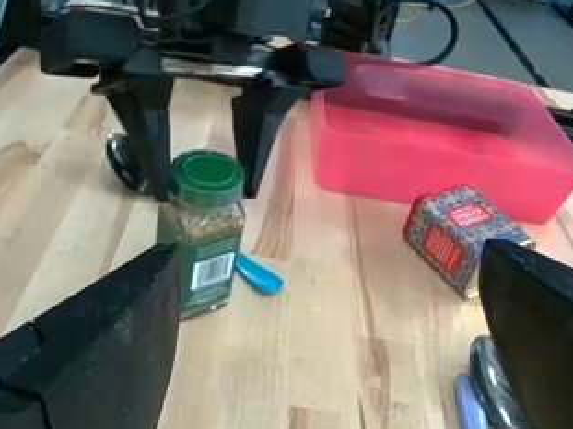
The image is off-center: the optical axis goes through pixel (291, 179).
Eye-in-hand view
Q1. Report x, y, z in cm for the green lid, relative to the camera, with axes x right, y down, z forward.
A1. [-4.7, -0.2, 35.3]

Q2. Find the green-lidded spice jar in the camera frame (x right, y down, z forward) and report its coordinates in cm.
A2. [-4.9, 2.7, 34.8]

